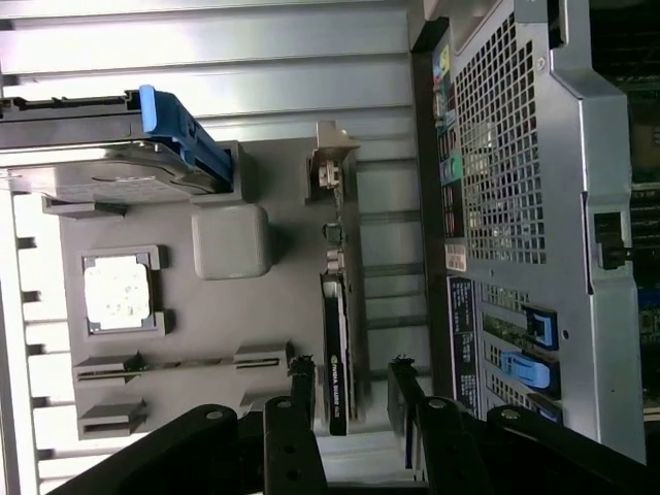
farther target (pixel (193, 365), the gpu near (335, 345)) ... pixel (193, 365)
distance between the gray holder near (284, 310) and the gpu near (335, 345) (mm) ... 83
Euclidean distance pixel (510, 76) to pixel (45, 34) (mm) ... 327
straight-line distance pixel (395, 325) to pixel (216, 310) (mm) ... 135
